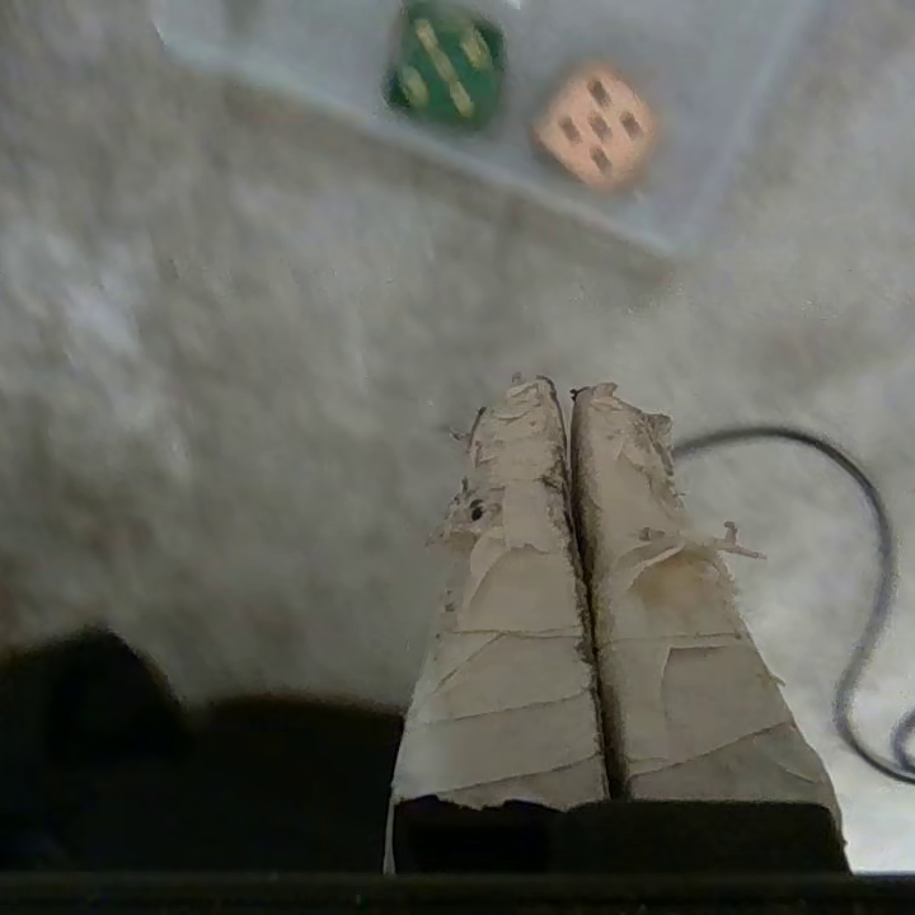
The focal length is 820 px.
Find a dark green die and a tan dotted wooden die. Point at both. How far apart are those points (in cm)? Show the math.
Dark green die: at (442, 87), depth ≈ 38.5 cm
Tan dotted wooden die: at (595, 128), depth ≈ 39.7 cm
Difference in the image plane ≈ 7.5 cm
Depth difference = 39.7 - 38.5 = 1.2 cm
Total distance = √(difference in the image plane² + depth difference²) = √(7.5² + 1.2²) = 7.6 cm
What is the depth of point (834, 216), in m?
0.48
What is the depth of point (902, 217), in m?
0.48
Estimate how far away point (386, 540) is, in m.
0.55
